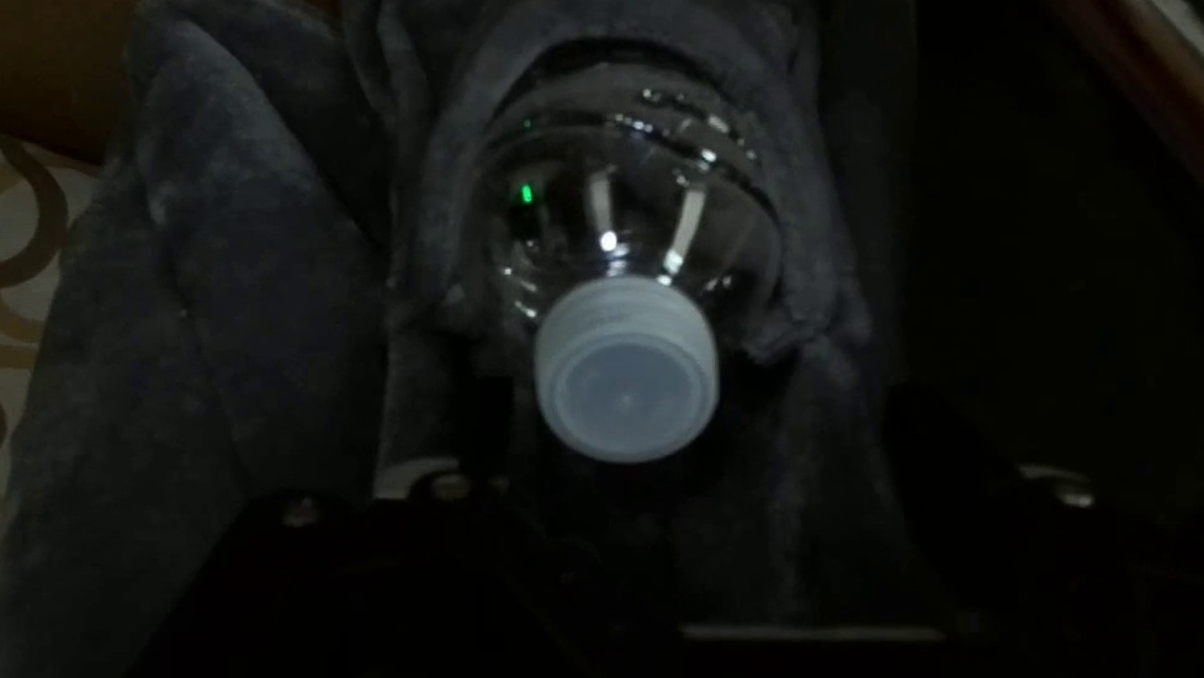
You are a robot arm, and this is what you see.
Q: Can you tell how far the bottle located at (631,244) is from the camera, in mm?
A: 154 millimetres.
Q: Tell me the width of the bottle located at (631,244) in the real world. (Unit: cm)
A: Close to 5.3 centimetres.
